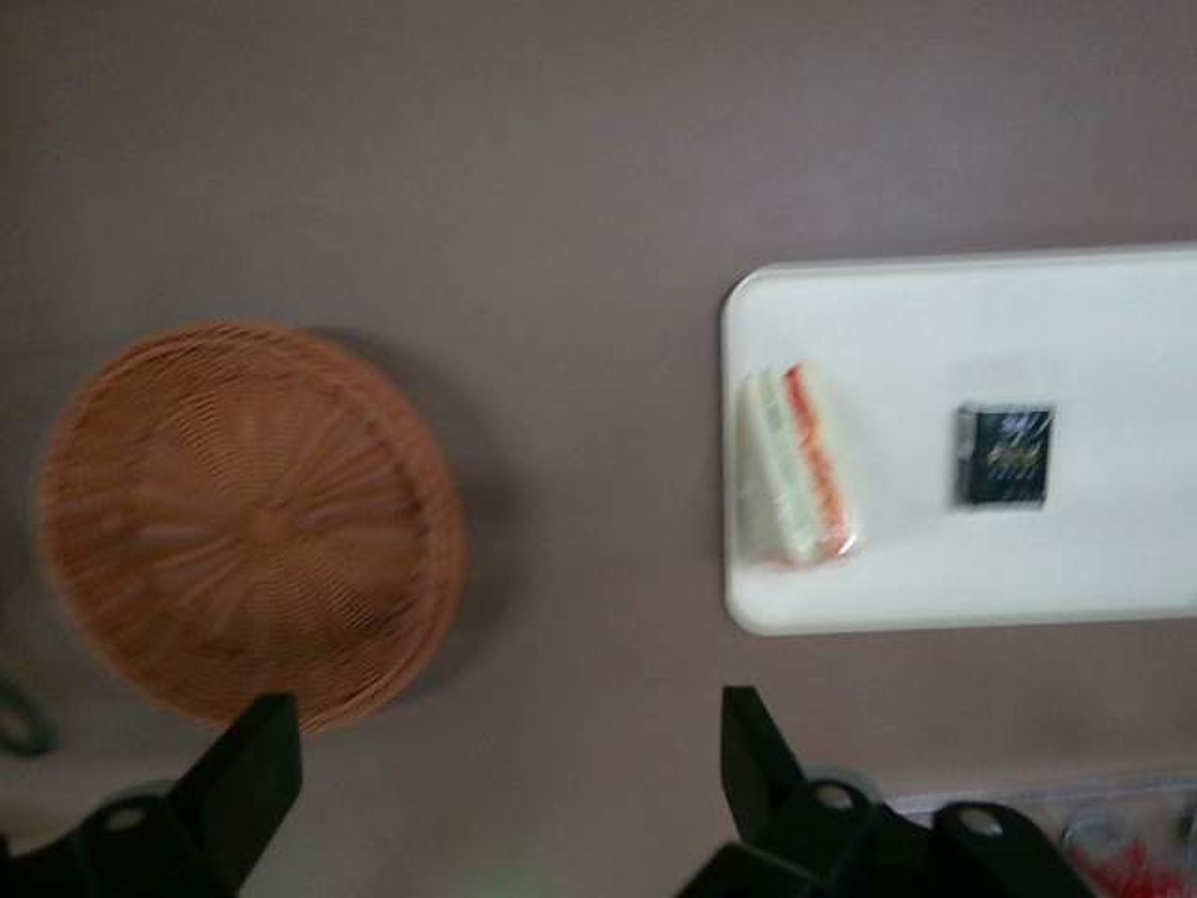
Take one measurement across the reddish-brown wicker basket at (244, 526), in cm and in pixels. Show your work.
Real span ~ 28.8 cm
Edge pixels: (40, 526), (462, 526)
Span in the image = 462 - 40 = 422 px
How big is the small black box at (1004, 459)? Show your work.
Real span ~ 7.1 cm
Edge pixels: (1004, 406), (1004, 507)
Span in the image = 507 - 406 = 101 px
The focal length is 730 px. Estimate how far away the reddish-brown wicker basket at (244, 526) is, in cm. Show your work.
Depth = focal length * real span / span in the image = 730 * 28.8 / 422 = 49.8 cm
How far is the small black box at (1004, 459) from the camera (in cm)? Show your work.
Depth = focal length * real span / span in the image = 730 * 7.1 / 101 = 51.3 cm
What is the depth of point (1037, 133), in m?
0.482
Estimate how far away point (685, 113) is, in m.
0.483
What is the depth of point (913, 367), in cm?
51.2
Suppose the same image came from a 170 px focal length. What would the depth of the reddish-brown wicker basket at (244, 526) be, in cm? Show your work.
Depth = focal length * real span / span in the image = 170 * 28.8 / 422 = 11.6 cm
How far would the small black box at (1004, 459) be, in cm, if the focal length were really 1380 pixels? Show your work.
Depth = focal length * real span / span in the image = 1380 * 7.1 / 101 = 97.0 cm
